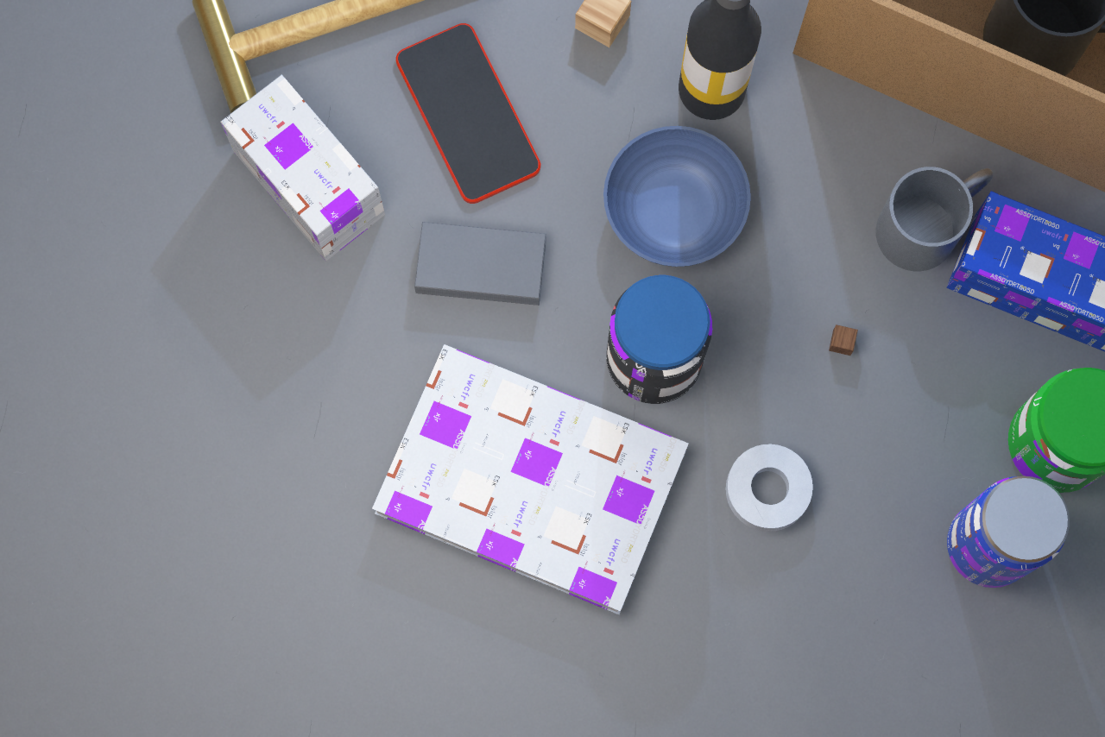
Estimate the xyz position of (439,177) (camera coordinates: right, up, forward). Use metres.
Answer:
(-0.099, 0.168, 1.864)

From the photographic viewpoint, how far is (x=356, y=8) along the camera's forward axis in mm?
1873

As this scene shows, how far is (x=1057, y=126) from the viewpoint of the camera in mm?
1782

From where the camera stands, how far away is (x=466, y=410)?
1788 millimetres

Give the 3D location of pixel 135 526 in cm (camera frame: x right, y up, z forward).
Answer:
(-35.2, -13.4, 179.4)

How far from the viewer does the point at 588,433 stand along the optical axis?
5.854 ft

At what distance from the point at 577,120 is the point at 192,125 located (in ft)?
1.114

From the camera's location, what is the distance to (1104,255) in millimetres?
1779

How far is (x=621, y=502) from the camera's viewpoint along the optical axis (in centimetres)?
177.1

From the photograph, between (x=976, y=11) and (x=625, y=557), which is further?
(x=976, y=11)

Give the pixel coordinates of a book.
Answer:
(530, 479)

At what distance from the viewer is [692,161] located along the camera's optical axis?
1.858 m

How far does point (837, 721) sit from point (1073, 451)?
29.5 centimetres

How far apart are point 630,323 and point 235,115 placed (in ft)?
1.266

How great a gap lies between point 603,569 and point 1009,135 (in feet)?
1.698

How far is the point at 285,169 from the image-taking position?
1781 mm

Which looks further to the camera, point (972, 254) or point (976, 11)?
point (976, 11)
